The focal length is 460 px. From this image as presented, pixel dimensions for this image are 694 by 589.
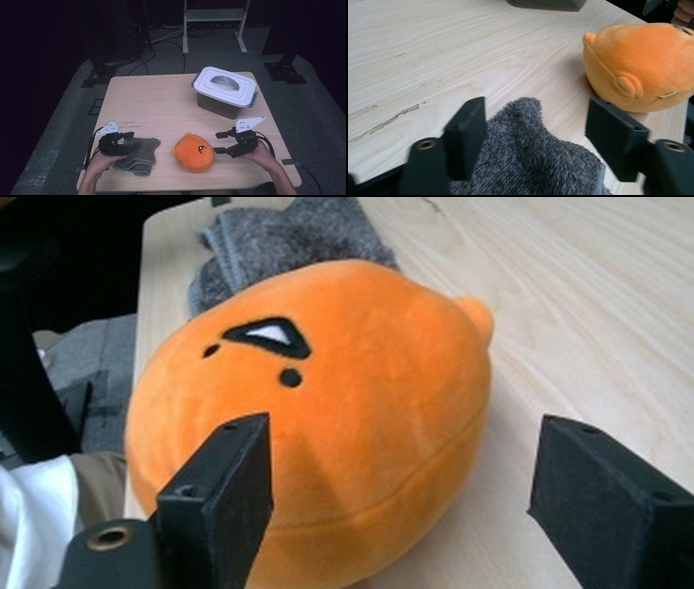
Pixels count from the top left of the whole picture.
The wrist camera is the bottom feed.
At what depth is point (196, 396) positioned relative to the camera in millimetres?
130

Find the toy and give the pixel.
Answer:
[333, 401]

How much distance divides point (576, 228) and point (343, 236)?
6.86 inches

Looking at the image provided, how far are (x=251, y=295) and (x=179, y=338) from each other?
0.087ft

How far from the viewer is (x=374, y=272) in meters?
0.17

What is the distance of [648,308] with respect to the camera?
0.27m

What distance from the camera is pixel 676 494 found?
2.65 inches

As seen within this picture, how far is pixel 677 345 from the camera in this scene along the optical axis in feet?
0.79

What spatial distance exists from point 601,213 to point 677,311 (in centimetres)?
12.8

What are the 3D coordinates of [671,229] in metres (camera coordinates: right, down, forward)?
(0.225, -0.113, 0.316)

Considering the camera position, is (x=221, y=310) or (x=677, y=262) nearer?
(x=221, y=310)

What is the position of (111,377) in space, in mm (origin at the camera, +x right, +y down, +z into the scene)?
(-749, -46, 1485)

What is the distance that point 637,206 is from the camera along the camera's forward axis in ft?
1.13

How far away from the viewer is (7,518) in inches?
12.12

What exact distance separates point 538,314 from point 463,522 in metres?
0.15

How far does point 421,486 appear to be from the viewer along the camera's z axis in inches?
5.34

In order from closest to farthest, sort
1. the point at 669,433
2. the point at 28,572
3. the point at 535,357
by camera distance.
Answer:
the point at 669,433 → the point at 535,357 → the point at 28,572

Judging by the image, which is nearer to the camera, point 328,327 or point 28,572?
point 328,327
